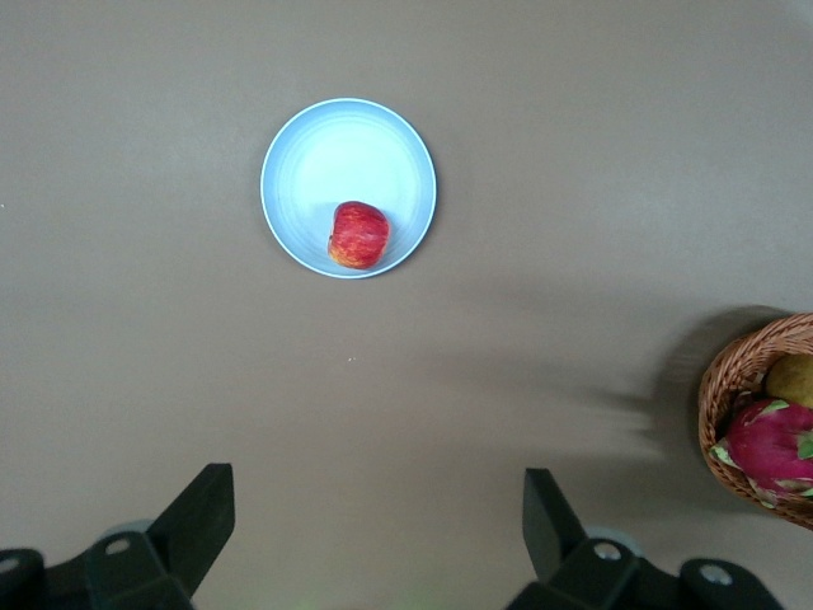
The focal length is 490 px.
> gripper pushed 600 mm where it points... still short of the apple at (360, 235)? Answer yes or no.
No
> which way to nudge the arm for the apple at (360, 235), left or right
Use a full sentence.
Compared with the jaws, the apple at (360, 235) is off to the left.
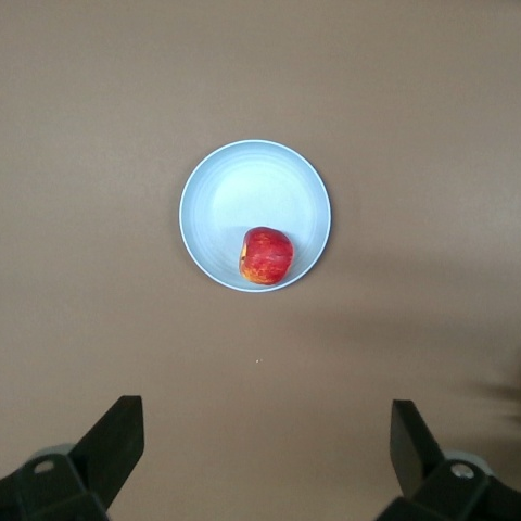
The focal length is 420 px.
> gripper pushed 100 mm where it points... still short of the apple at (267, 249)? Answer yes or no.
Yes
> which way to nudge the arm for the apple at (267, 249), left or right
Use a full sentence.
Compared with the jaws, the apple at (267, 249) is off to the left.
